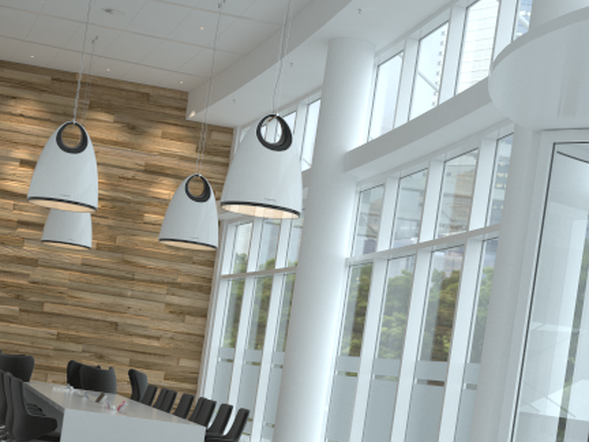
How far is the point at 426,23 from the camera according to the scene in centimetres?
1611

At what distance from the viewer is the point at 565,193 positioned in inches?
306

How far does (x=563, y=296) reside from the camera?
7632 mm

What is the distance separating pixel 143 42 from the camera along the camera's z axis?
69.1 feet

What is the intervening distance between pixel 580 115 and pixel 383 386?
869 centimetres

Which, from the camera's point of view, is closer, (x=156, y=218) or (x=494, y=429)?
(x=494, y=429)

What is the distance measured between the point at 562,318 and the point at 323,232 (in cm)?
949

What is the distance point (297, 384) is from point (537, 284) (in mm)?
9286

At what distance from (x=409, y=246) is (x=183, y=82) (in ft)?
31.4

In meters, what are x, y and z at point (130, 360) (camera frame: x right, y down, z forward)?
(-3.22, 2.73, 23.55)

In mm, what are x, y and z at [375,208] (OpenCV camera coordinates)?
(1115, -161, 17291)

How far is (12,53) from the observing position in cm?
2290

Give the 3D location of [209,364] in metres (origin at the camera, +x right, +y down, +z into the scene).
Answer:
(-1.66, 2.81, 23.62)

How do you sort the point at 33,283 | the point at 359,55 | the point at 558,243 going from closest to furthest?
1. the point at 558,243
2. the point at 359,55
3. the point at 33,283

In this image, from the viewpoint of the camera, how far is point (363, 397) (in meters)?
16.2

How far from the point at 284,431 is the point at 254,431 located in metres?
3.97

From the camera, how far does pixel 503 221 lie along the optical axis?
1012 cm

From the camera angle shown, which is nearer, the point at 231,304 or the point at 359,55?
the point at 359,55

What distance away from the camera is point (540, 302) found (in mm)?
7719

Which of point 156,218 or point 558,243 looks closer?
point 558,243

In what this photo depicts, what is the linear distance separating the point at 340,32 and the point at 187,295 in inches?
328

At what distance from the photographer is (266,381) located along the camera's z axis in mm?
20705

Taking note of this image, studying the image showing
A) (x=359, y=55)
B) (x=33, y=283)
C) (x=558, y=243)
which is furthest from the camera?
(x=33, y=283)
